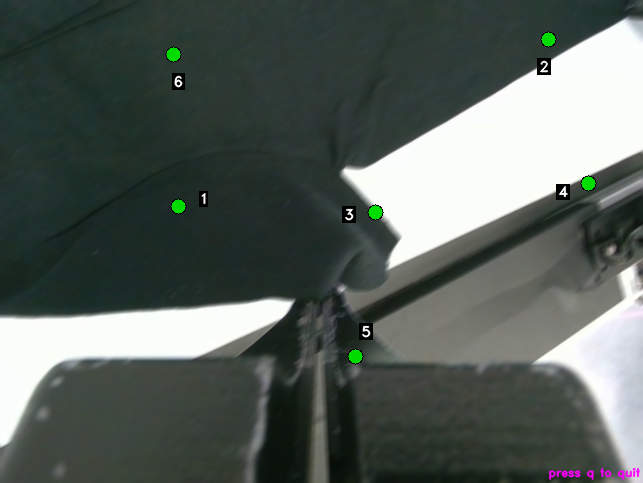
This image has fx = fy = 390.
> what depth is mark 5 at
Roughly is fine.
about 0.08 meters
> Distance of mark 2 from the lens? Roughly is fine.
about 0.36 meters
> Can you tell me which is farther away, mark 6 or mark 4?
mark 4
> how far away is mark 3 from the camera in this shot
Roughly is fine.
about 0.30 meters
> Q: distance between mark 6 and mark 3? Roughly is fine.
about 0.17 meters
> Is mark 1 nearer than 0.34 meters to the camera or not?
yes
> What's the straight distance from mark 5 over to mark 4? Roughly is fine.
about 0.43 meters
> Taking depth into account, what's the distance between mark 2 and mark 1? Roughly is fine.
about 0.36 meters
